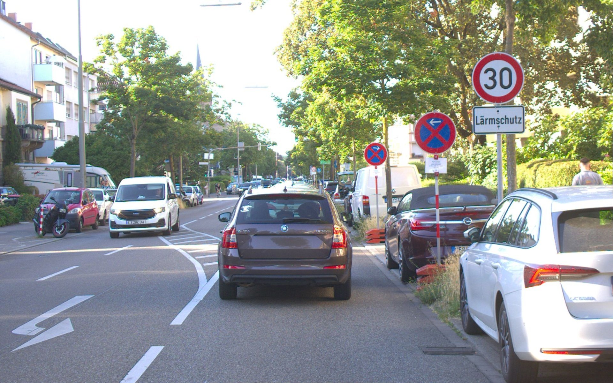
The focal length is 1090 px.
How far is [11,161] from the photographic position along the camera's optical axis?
7047 cm

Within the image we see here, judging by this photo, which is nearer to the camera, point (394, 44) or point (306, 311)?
point (306, 311)

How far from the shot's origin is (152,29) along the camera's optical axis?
5229cm

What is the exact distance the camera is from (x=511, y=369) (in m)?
8.43

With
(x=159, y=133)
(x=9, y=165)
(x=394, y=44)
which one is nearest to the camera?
(x=394, y=44)

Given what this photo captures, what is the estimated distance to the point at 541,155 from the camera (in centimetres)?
3274

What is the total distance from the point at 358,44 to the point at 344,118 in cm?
1898

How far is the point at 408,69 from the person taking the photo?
90.8ft

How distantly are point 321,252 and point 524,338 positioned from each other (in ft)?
18.6

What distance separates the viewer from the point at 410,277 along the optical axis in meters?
16.5

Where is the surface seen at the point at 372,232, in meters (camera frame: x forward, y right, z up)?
(28.56, 1.78, -1.16)

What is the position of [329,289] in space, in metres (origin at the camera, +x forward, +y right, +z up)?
(13.96, 0.32, -1.30)

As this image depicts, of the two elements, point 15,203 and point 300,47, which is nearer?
point 300,47

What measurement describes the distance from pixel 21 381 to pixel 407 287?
28.4ft

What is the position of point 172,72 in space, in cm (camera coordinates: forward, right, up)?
(5375, -646, 563)

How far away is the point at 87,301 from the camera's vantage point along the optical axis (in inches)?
567

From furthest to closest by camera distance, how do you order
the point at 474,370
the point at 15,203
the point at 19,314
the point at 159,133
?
the point at 159,133 > the point at 15,203 > the point at 19,314 > the point at 474,370

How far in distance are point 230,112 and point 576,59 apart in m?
36.0

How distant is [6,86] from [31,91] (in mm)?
5325

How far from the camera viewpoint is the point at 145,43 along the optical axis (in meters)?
52.9

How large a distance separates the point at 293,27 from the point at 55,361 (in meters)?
28.5

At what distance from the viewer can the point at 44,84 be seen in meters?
79.5

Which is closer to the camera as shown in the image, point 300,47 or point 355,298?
point 355,298
